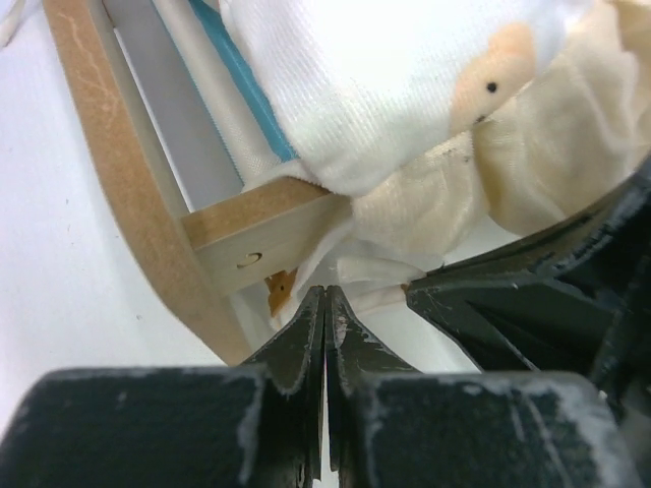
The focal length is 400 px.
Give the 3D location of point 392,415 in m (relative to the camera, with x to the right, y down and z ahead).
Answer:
(0.005, 0.014, 0.031)

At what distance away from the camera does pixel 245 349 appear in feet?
0.571

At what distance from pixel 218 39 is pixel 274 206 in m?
0.112

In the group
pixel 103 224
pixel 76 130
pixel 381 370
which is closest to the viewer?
pixel 381 370

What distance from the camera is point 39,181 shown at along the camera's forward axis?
26.7 cm

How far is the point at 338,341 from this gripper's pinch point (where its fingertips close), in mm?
57

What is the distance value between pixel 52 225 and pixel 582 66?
0.292 metres

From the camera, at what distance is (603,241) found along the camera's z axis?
3.19 inches

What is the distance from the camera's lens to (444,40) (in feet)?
0.322

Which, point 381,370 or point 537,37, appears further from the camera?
point 537,37

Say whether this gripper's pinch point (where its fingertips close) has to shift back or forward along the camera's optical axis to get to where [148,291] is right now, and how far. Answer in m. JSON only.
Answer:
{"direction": "forward", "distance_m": 0.087}

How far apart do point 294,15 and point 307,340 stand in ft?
0.262

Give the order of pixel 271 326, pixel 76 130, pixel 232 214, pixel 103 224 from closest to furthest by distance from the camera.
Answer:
pixel 232 214 → pixel 271 326 → pixel 103 224 → pixel 76 130

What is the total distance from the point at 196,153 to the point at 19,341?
0.512 feet

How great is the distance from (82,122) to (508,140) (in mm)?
117

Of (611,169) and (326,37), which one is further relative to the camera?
(611,169)

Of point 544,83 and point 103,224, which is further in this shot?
point 103,224

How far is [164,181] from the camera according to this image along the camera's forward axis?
4.30 inches

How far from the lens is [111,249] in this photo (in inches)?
9.72

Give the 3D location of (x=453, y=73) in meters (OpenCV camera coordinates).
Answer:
(0.031, -0.043, 0.101)

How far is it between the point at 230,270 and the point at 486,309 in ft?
0.298

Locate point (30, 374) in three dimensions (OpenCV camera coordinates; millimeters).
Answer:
(-163, 71, 212)

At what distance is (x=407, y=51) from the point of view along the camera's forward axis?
9.6 cm

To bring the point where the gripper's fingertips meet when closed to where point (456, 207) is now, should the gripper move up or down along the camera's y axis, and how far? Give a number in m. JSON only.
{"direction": "up", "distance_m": 0.030}

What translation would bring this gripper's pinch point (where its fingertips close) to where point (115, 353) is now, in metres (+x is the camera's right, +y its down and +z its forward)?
(-0.118, 0.042, 0.070)

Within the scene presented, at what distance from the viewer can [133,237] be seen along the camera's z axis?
0.094 m

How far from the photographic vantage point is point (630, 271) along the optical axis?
0.085m
